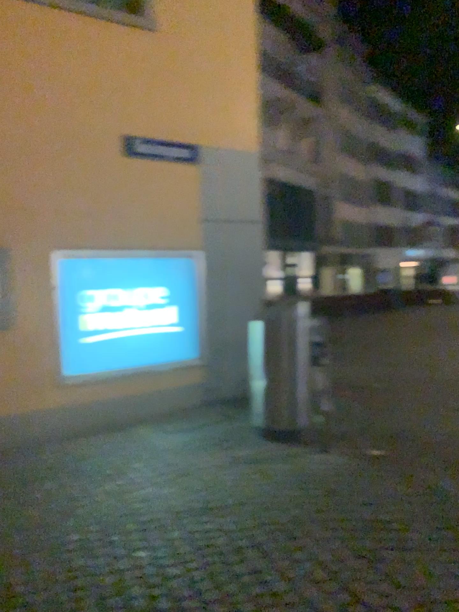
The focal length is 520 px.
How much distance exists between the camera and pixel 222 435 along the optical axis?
4.73 meters

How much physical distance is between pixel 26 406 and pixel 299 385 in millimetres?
2482

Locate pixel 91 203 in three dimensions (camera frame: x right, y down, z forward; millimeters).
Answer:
(-1330, -928, 4996)

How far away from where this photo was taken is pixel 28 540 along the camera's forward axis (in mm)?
3027

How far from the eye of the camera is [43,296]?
15.5 feet

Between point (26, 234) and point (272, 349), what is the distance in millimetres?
2423

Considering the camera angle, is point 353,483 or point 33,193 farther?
point 33,193

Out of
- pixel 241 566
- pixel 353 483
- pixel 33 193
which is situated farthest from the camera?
pixel 33 193

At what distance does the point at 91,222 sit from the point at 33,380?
1.57 meters

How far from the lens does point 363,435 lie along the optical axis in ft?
15.1

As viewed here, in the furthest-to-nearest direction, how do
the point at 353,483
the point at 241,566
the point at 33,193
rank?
the point at 33,193
the point at 353,483
the point at 241,566

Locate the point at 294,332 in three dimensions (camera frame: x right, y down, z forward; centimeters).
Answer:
(58, 29, 459)

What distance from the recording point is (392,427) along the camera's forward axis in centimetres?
476

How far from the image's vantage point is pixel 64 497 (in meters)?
3.56

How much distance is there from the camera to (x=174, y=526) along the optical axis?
3113 millimetres

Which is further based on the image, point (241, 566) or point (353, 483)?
point (353, 483)

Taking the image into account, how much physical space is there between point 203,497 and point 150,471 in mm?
636

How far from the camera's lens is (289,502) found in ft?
11.0

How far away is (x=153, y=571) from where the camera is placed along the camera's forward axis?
105 inches

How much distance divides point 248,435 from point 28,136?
3371mm

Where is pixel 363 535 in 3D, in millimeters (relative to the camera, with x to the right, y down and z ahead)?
(763, 1337, 2926)

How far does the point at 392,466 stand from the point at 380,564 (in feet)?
4.52
